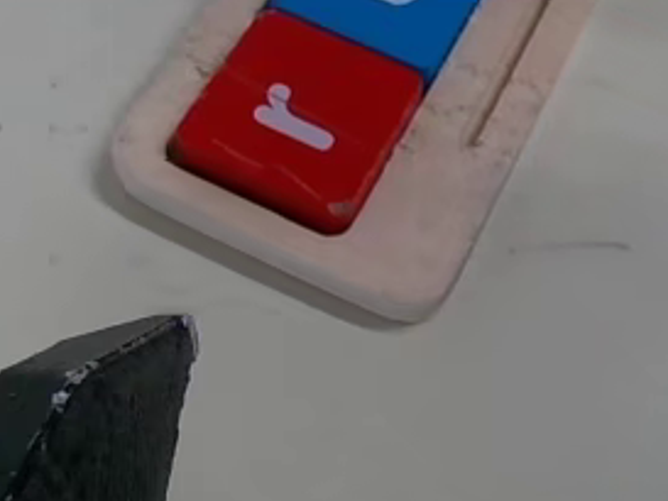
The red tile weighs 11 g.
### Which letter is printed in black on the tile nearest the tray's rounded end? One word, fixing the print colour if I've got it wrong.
White

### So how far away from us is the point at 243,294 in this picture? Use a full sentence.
The distance from the camera to the point at 243,294 is 15 cm.

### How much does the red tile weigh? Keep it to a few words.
11 g

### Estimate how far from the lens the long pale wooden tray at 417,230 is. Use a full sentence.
The distance from the camera to the long pale wooden tray at 417,230 is 15 cm.

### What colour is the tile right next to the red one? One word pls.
Blue

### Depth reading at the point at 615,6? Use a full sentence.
The z-distance from the camera to the point at 615,6 is 18 cm.

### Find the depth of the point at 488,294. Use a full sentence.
The camera is separated from the point at 488,294 by 15 cm.

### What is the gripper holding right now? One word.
Nothing

